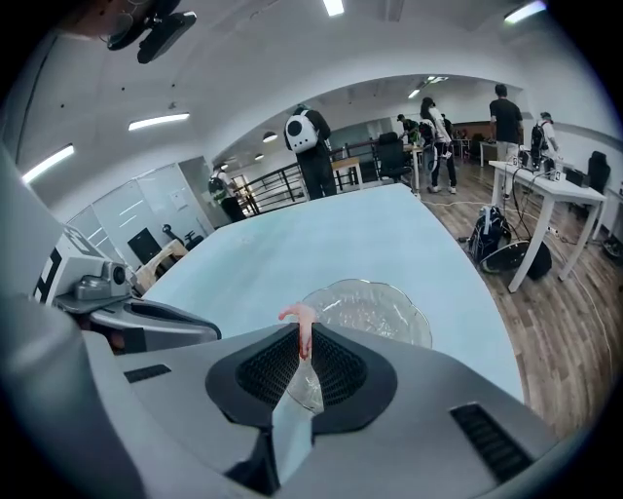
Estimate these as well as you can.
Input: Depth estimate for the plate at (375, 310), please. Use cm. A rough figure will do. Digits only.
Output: 16
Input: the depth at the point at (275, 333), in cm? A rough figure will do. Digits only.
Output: 9
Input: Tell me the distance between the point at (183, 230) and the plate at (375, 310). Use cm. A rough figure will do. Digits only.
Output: 388
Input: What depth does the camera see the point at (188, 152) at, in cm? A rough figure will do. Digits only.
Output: 250
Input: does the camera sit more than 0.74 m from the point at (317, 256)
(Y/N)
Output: N
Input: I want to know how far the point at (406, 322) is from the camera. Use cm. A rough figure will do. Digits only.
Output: 13
